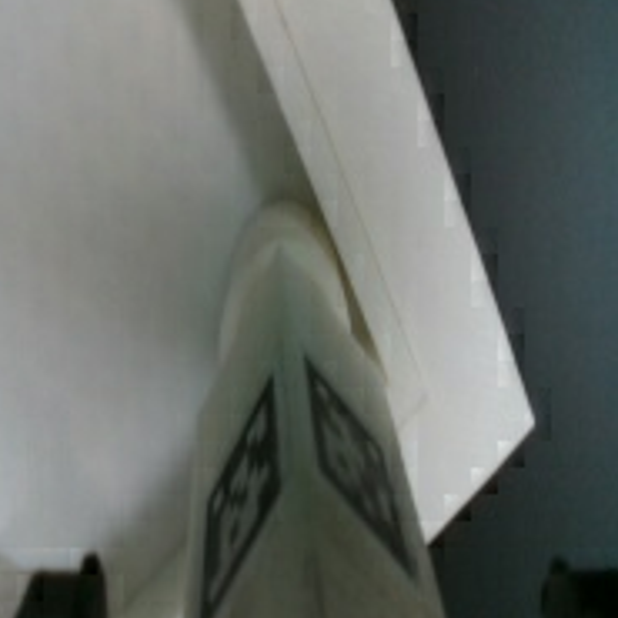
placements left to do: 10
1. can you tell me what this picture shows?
a close-up of a pale, ridged piece with a rounded end, sitting against a white straight-edged panel with a dark bluish-grey area off to the right.
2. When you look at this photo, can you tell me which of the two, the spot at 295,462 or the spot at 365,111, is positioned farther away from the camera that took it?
My answer is the spot at 365,111.
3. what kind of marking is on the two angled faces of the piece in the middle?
each face has a black and white blocky pattern that looks like a printed tag.
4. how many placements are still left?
there are 10 placements left.
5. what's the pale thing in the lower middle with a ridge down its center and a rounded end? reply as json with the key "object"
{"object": "a pale ridged piece with tag-like panels on its two faces"}
